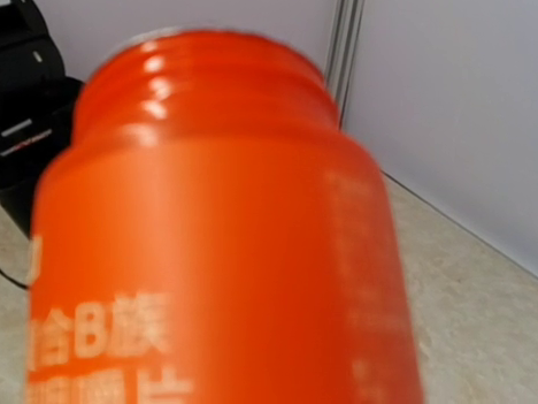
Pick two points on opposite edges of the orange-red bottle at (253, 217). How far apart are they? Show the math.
True size: about 4.5 cm
Endpoints: (35, 217), (391, 217)
Size in the image = 391 - 35 = 356 px
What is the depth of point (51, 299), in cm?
6.1
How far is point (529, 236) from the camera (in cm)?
65.2
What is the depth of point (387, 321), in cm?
6.2
